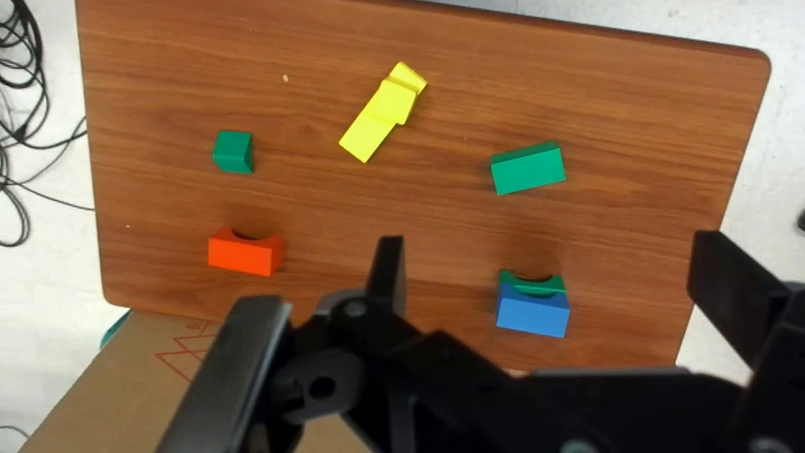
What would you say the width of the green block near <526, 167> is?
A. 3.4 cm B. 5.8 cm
A
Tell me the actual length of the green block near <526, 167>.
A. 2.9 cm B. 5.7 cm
B
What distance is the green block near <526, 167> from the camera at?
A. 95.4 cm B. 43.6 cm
B
